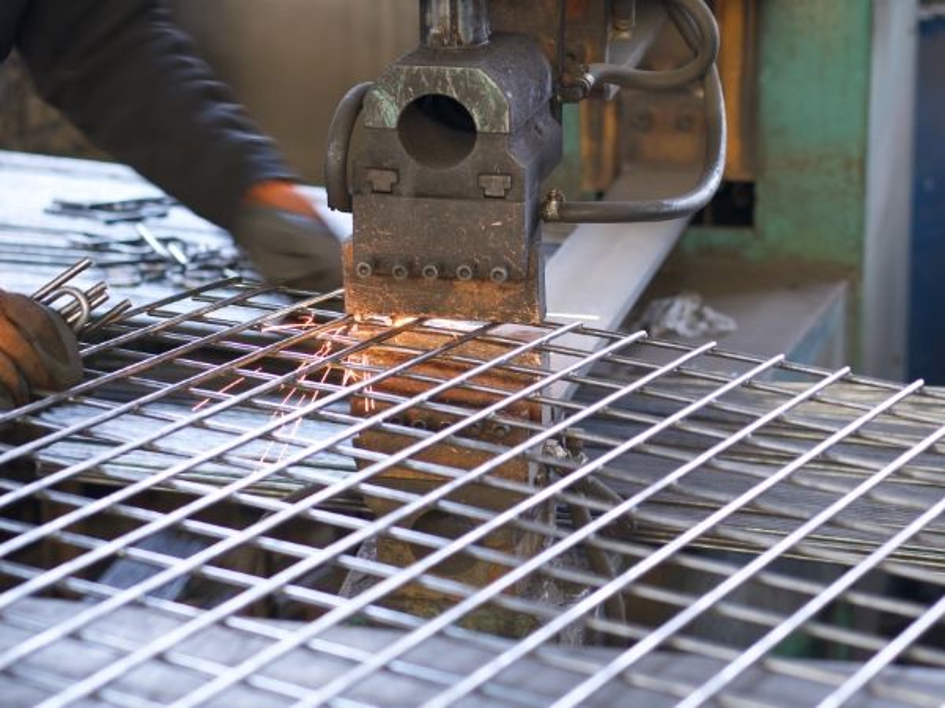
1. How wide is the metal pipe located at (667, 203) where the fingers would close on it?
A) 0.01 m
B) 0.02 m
B
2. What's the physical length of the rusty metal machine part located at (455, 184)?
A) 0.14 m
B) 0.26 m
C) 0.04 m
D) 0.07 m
B
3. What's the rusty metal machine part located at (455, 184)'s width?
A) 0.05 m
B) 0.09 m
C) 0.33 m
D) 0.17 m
D
